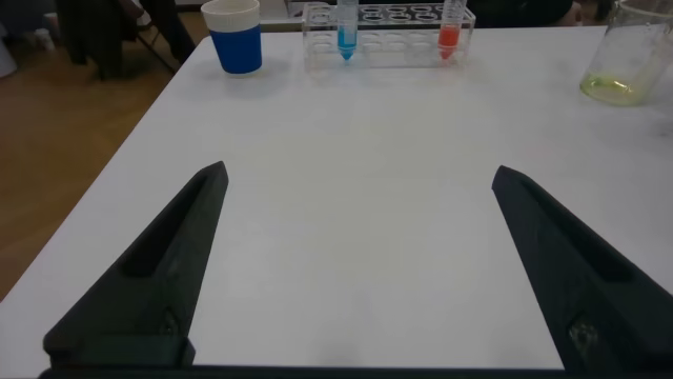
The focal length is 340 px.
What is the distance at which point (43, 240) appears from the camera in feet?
3.927

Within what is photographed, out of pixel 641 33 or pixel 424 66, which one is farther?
pixel 424 66

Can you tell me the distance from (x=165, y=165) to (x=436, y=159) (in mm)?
284

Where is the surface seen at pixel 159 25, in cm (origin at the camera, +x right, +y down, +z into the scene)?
(-92.0, -87.1, 180.6)

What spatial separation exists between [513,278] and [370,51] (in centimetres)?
37.4

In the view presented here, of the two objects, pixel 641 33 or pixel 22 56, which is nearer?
pixel 641 33

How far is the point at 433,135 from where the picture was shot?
38.3cm

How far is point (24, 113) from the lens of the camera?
1.846 m

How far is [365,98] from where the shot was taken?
17.52 inches

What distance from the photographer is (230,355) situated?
0.713 ft

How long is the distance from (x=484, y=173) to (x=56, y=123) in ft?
7.087

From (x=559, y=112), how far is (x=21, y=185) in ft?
6.150

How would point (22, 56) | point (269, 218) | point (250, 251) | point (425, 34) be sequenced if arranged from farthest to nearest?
point (22, 56)
point (425, 34)
point (269, 218)
point (250, 251)

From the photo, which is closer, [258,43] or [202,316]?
[202,316]

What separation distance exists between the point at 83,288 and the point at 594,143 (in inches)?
19.83

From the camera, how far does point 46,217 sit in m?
1.283

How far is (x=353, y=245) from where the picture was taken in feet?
0.908

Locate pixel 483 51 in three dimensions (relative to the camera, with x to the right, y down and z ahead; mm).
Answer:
(247, -222, 547)

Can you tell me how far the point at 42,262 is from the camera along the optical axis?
0.889ft

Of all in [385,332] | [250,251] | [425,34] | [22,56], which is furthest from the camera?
[22,56]

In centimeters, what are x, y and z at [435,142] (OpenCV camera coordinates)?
(11.6, -5.0, 37.3)

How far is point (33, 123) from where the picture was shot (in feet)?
5.789

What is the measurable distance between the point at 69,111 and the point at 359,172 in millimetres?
2151
